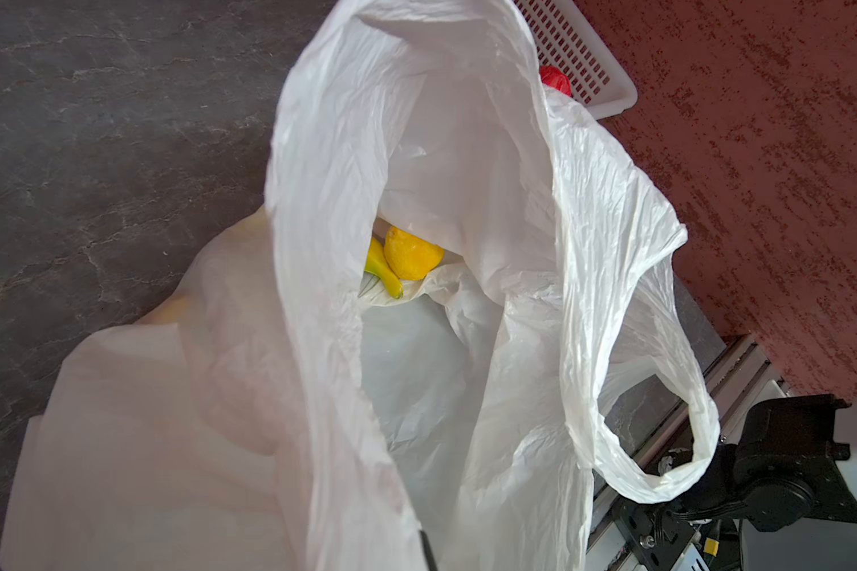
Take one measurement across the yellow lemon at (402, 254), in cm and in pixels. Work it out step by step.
True size: about 4.4 cm
Edge pixels: (384, 246), (433, 268)
Size in pixels = sqrt((433 - 384)^2 + (268 - 246)^2) = 54 px
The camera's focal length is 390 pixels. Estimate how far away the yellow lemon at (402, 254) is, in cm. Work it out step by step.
Depth = focal length * true size / size in pixels = 390 * 4.4 / 54 = 31.8 cm
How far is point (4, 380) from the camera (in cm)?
24.6
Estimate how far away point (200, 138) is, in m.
0.362
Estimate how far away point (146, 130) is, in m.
0.345
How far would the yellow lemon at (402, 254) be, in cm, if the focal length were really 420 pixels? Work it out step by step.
Depth = focal length * true size / size in pixels = 420 * 4.4 / 54 = 34.2 cm
